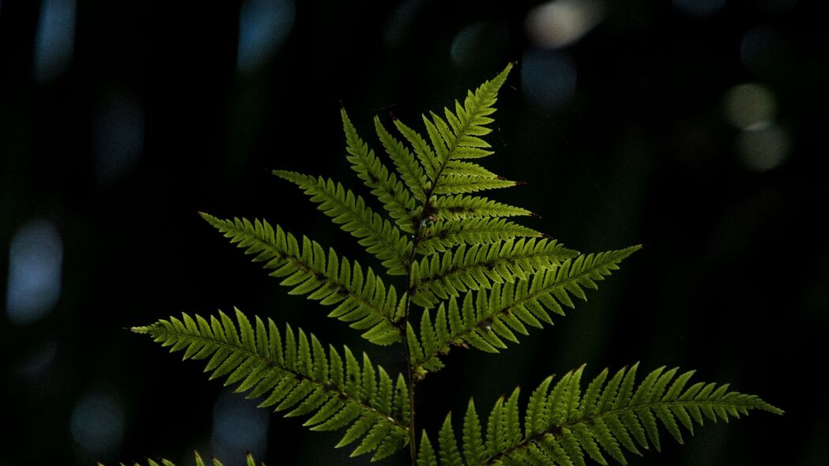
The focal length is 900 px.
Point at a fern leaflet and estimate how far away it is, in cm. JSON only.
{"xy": [296, 377], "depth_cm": 38.2}
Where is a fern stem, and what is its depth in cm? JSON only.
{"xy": [408, 351], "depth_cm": 39.1}
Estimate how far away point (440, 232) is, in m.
0.41
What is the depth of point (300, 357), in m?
0.38
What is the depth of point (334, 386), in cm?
38.4
